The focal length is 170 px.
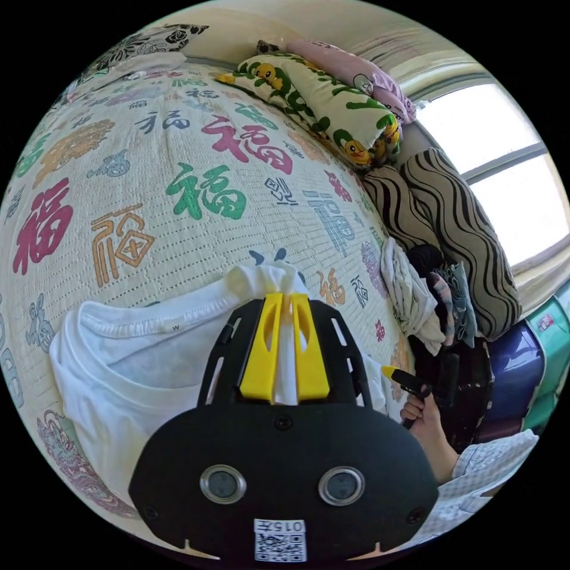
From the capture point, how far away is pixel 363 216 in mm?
512

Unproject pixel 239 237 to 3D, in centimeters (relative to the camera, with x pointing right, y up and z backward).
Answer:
(-5.5, 5.7, -19.3)

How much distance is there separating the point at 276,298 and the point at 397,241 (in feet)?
2.643

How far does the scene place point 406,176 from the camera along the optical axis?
0.591m

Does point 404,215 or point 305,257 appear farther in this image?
point 404,215

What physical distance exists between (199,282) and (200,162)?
18.5cm

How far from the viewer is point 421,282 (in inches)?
15.62

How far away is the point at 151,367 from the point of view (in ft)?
0.348

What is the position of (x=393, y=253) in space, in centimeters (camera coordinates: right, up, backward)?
(38.0, 11.4, -51.2)

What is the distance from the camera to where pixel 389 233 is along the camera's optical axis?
68.4 centimetres

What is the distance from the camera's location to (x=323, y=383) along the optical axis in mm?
61

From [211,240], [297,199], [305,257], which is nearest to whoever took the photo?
[211,240]

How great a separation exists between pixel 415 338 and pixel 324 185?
57.9 cm

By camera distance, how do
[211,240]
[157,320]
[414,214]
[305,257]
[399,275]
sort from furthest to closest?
[414,214] > [399,275] > [305,257] > [211,240] > [157,320]

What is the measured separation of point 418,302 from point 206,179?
0.561 m

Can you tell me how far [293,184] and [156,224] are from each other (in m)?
0.264

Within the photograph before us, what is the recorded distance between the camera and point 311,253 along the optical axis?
0.265 meters

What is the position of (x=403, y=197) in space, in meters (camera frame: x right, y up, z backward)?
(0.560, 0.422, -0.610)

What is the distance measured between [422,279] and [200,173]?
63.0 centimetres

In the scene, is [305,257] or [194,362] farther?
[305,257]

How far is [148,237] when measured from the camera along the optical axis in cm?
13.2

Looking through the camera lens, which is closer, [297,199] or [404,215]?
[297,199]

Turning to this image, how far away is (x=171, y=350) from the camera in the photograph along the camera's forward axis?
0.121 meters
